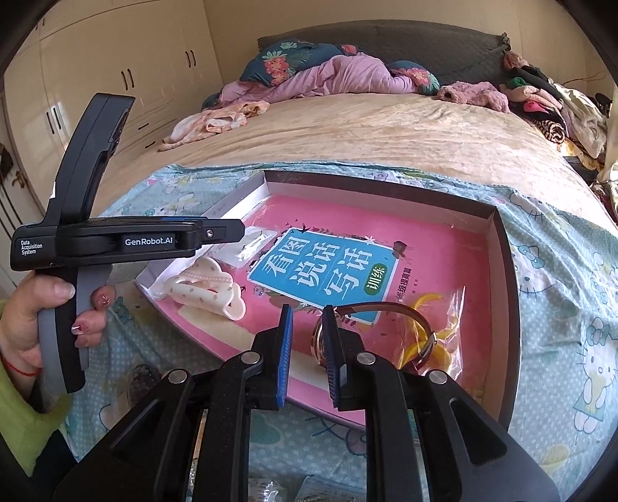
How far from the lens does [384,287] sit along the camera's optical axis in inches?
7.23

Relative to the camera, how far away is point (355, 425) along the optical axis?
0.088 m

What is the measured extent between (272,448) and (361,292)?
0.443 feet

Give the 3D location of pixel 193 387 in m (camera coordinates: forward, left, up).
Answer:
(0.061, 0.037, -0.043)

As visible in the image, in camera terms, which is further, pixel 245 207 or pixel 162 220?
pixel 245 207

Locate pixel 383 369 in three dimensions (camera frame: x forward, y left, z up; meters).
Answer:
(0.066, -0.024, -0.037)

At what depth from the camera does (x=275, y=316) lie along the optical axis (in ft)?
0.596

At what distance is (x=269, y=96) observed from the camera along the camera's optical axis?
3.825 ft

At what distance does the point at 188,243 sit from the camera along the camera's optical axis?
0.121m

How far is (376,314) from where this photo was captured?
0.556 feet

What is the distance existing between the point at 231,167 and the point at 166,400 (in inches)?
18.09

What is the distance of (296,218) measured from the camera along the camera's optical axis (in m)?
0.277

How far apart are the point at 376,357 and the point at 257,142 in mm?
573

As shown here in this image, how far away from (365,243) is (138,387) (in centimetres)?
24.6

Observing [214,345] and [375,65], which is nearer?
[214,345]

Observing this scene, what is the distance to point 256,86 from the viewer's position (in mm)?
1101

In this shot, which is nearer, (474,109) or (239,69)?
(474,109)
